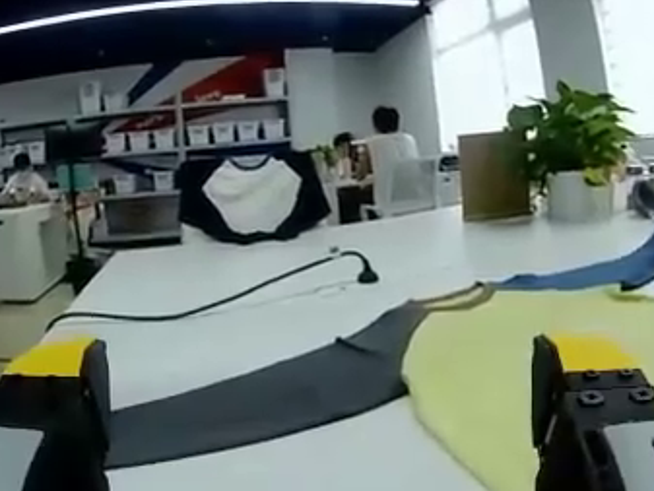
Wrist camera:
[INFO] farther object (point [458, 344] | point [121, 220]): Point [121, 220].
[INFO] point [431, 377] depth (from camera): 38 cm.
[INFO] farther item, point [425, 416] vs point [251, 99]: Point [251, 99].
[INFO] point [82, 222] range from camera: 386 cm.
